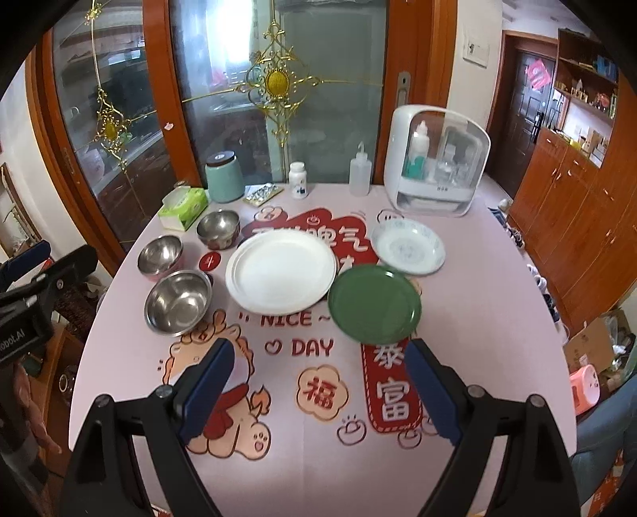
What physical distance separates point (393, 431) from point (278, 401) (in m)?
0.186

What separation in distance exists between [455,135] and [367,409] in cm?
65.3

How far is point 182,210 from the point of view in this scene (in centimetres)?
57.8

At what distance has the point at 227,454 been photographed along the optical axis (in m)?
0.277

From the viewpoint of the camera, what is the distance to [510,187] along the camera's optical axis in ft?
7.061

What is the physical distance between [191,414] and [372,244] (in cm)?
48.8

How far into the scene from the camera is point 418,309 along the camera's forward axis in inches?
16.62

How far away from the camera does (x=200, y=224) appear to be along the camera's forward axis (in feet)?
1.751

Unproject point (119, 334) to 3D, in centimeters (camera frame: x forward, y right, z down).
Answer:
(39.6, -44.9, 13.6)

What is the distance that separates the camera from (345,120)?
616 millimetres

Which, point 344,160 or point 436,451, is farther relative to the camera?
point 344,160

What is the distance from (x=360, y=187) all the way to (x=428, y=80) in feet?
1.299

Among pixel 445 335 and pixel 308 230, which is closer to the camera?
pixel 445 335

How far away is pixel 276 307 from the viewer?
45.0 cm

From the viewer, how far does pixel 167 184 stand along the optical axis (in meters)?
0.785

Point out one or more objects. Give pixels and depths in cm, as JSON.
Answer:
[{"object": "desk", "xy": [478, 318], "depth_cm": 42.4}]

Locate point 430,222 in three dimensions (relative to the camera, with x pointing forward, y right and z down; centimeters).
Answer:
(61.6, 30.7, -14.4)
